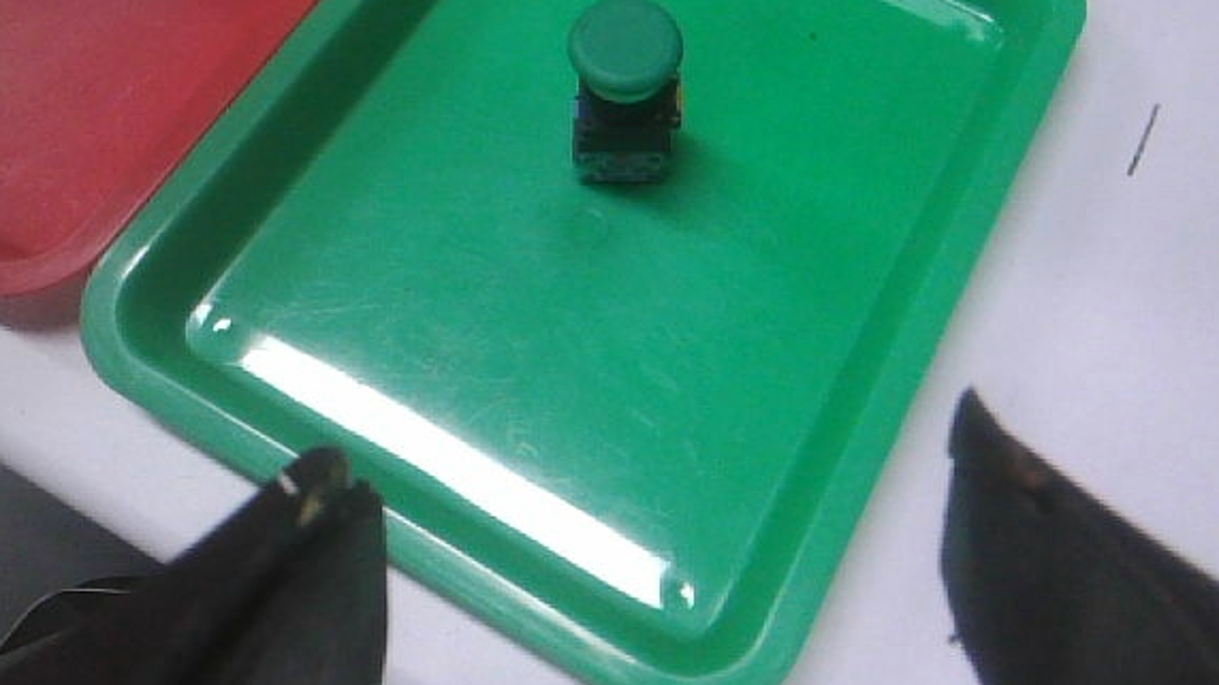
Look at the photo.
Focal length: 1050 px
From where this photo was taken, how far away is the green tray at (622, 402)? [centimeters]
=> 36.5 centimeters from the camera.
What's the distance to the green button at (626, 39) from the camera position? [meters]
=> I'd estimate 0.340 meters.
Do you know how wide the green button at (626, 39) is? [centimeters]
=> Close to 3.6 centimeters.
